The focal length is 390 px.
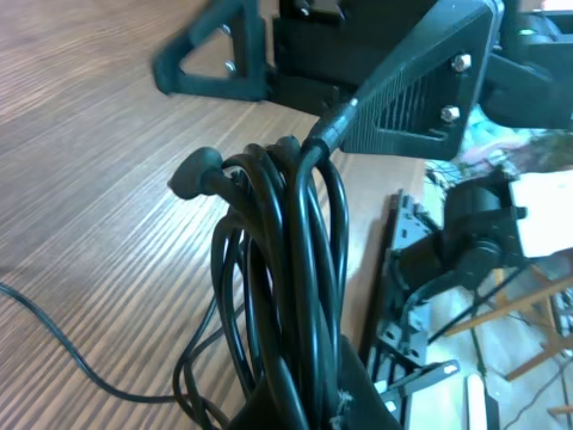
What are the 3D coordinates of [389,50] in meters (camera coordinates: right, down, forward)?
(0.050, -0.079, 0.183)

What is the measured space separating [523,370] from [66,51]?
7.428 ft

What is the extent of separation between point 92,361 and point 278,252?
0.231m

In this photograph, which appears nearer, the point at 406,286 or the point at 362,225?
the point at 406,286

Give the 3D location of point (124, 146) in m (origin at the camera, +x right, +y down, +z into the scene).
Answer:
(-0.139, -0.060, 0.348)

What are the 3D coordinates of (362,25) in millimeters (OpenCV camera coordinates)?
(37, -91, 183)

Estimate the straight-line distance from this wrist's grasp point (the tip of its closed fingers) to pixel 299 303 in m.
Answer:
0.027

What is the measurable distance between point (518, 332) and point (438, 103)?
240.6cm

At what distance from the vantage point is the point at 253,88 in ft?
0.731

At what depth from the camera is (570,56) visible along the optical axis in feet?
0.707

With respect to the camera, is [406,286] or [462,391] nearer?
[406,286]

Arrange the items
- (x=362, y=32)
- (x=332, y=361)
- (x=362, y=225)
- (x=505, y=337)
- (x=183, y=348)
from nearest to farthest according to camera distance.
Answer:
(x=332, y=361)
(x=362, y=32)
(x=183, y=348)
(x=362, y=225)
(x=505, y=337)

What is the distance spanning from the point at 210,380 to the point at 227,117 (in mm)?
275

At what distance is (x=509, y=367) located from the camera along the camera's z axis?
1.872 metres

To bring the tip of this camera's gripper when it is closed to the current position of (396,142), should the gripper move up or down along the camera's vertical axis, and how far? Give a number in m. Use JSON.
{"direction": "up", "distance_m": 0.062}

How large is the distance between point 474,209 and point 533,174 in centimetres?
6.4

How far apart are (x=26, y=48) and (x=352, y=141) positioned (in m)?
0.343

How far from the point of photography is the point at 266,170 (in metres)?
0.086

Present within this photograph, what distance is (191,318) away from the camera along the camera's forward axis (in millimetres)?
305

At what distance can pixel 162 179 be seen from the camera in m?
0.353

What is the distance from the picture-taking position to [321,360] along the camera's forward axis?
0.229 ft

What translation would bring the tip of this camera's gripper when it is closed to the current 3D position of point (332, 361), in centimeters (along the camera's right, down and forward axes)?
(0.2, -0.6, -2.2)

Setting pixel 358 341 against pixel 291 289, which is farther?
pixel 358 341

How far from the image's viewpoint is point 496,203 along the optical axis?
1.086 ft

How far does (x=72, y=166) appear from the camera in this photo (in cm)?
31.4

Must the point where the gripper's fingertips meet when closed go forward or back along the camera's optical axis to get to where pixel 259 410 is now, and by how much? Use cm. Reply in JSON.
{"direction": "back", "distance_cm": 3.6}

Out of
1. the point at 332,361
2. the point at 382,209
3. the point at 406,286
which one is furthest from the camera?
the point at 382,209
